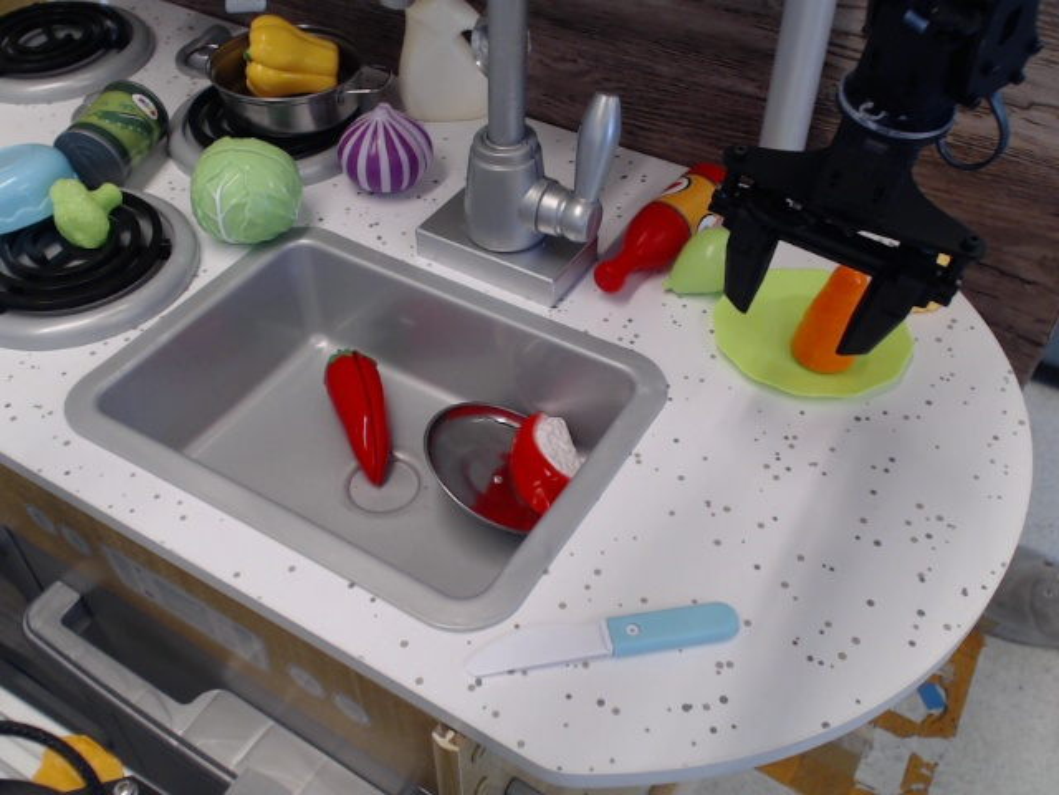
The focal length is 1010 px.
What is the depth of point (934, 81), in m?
0.320
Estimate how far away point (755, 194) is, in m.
0.394
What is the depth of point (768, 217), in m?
0.395
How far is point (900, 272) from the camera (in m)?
0.380
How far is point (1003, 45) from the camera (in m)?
0.312
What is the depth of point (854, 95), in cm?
34.3
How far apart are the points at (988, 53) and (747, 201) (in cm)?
10.6
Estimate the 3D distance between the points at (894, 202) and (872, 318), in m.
0.046
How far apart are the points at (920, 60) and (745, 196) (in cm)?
9.0
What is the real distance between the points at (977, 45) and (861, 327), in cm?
12.6
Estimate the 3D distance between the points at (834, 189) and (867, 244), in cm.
3.5
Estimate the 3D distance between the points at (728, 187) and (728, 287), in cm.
4.3
